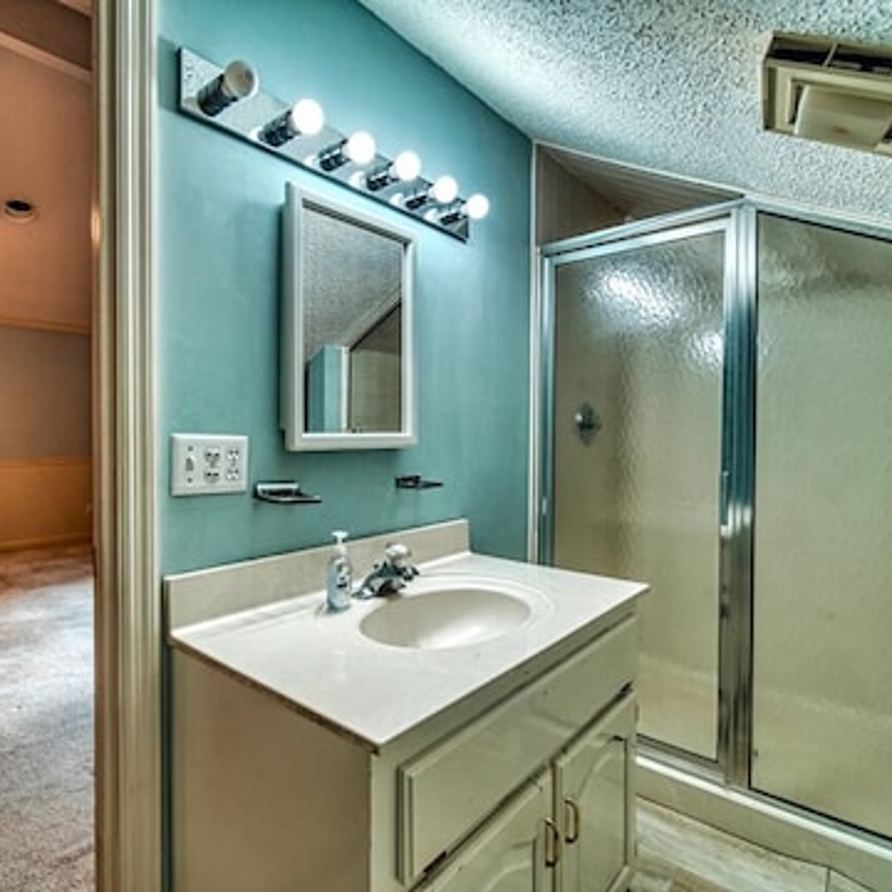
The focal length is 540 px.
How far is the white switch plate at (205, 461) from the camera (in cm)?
106.6
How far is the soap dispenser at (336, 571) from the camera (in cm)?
115.5
